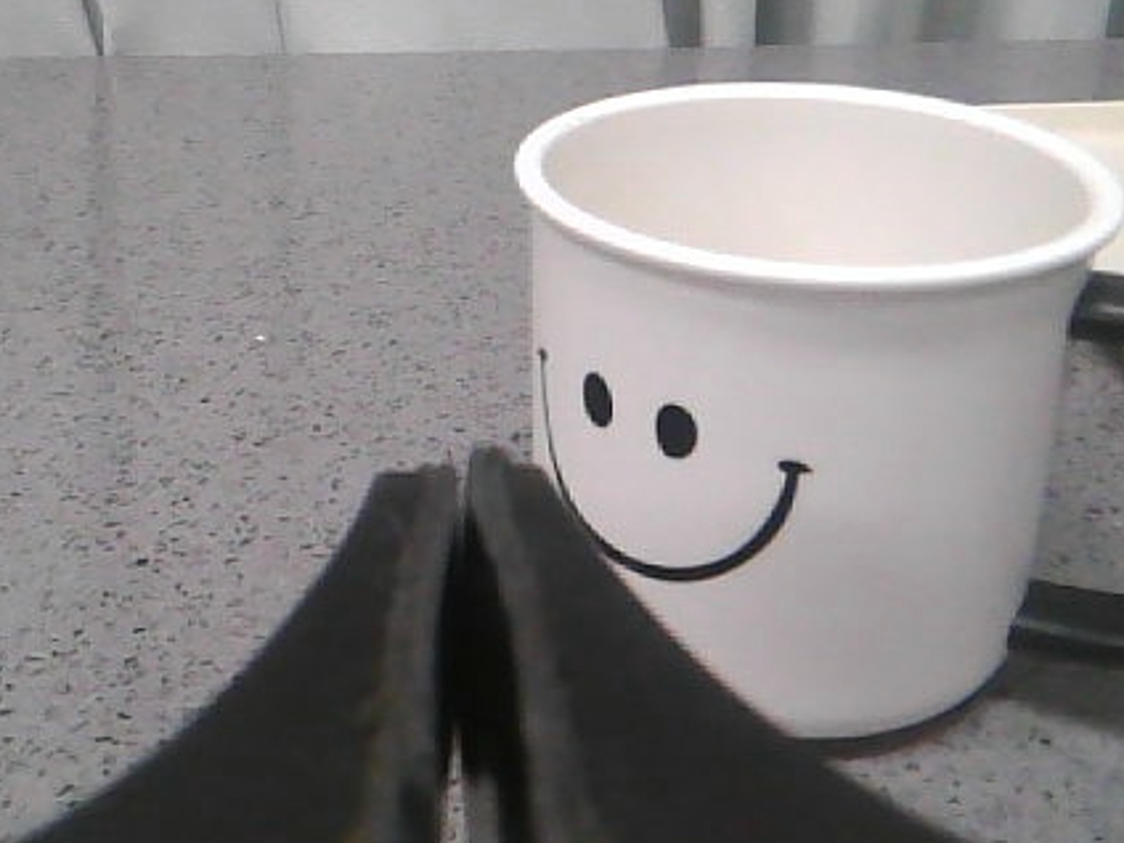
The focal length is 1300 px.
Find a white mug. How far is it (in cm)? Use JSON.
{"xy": [812, 406], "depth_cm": 18.0}
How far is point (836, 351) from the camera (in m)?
0.18
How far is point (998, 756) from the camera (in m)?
0.21
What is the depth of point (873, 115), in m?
0.25
